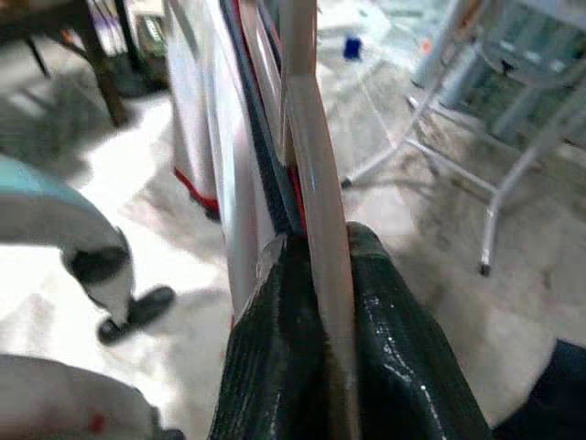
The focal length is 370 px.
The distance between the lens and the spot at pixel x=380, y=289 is 6 cm.
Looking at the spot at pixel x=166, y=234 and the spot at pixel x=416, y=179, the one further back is the spot at pixel x=416, y=179.
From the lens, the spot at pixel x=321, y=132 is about 7 cm away.
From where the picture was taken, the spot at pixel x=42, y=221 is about 47 cm away.
